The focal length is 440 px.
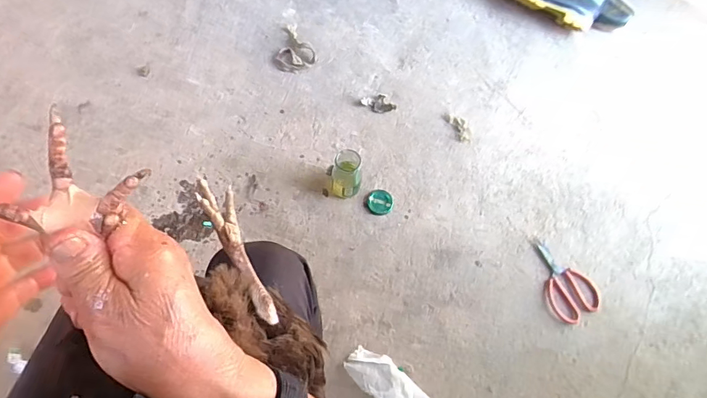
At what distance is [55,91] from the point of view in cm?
96.3

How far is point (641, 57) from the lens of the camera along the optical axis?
44.22 inches

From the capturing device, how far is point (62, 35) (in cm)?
100.6

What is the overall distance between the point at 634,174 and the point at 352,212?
2.057 feet

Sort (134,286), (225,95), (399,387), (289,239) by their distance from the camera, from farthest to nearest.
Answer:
1. (225,95)
2. (289,239)
3. (399,387)
4. (134,286)

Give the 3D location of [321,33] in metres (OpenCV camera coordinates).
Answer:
(-0.078, -0.399, 1.063)

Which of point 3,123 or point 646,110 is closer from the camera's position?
point 3,123

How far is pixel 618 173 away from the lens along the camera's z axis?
0.985m

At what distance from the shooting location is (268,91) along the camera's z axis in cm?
100.2

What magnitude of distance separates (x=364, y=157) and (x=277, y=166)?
7.52 inches

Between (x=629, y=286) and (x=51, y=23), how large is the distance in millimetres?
1412

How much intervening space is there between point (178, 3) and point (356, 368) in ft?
3.081

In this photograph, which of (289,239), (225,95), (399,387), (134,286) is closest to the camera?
(134,286)

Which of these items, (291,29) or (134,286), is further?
(291,29)

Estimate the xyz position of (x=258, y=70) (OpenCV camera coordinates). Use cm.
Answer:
(-22.2, -29.9, 102.1)

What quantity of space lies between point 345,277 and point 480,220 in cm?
31.5

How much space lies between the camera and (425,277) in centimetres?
90.1

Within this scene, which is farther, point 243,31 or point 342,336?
point 243,31

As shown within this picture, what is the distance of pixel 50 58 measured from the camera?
986 millimetres

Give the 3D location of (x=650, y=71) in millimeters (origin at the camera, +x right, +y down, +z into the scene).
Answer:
(734, -314, 1124)

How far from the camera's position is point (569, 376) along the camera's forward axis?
0.855 metres

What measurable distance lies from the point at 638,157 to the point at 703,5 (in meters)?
0.493

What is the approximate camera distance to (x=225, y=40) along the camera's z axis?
41.23 inches
